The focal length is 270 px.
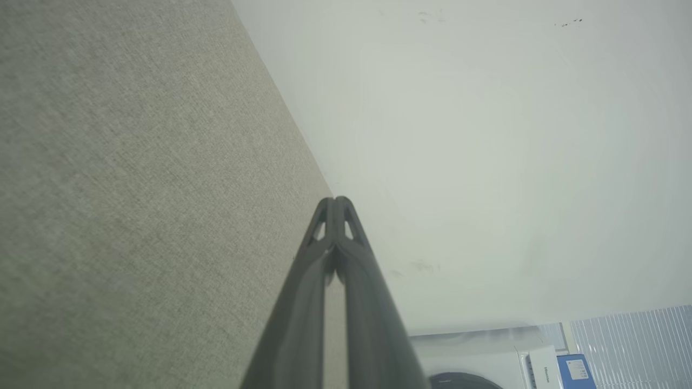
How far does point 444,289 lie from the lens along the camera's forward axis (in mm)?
973

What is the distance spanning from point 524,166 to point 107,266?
2.547 feet

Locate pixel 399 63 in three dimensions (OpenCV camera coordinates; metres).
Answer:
(0.112, -0.244, 0.534)

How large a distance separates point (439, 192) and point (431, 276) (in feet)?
1.232

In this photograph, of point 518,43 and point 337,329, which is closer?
point 337,329

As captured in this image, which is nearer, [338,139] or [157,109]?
[157,109]

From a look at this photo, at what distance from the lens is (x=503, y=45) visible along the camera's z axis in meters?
0.502

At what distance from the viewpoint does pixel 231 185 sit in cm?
22.9

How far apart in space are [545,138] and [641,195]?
0.370 meters

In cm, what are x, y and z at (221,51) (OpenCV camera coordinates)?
(-12.7, -13.9, 27.3)

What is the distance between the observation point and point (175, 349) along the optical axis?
0.152 metres

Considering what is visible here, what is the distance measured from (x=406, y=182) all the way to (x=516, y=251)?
1.486ft

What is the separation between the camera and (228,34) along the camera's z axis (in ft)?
0.989

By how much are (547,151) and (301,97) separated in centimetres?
59.1

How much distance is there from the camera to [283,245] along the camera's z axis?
0.920 feet

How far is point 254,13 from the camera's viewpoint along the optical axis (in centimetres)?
49.7

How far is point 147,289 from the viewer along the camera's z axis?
145 millimetres

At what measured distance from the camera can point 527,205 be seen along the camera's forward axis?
721 millimetres

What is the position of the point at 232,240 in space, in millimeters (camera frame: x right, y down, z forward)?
(-90, 45, 213)

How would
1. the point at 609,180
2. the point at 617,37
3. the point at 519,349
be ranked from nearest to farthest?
the point at 617,37 < the point at 609,180 < the point at 519,349

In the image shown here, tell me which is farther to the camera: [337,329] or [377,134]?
[377,134]

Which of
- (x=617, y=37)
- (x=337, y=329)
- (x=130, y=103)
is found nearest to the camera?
(x=130, y=103)

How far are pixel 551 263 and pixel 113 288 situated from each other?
109.5cm
